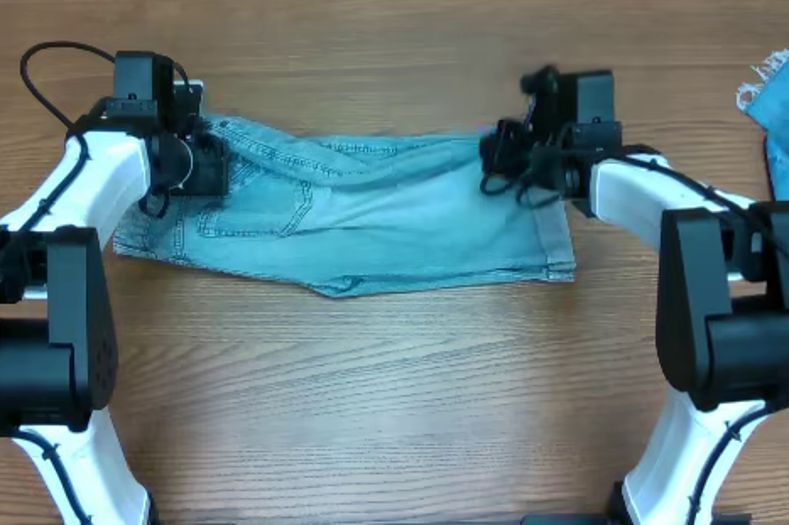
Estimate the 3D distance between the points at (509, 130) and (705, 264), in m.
0.39
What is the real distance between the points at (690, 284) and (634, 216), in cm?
14.4
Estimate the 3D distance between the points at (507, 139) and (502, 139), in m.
0.007
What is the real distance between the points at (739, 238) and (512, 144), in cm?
36.0
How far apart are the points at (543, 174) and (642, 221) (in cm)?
22.4
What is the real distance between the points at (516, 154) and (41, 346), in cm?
57.0
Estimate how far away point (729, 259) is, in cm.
55.0
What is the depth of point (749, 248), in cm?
54.8
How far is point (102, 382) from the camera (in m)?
0.52
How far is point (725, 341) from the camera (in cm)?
50.5
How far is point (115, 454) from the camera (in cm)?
62.5
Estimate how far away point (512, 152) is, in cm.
88.1
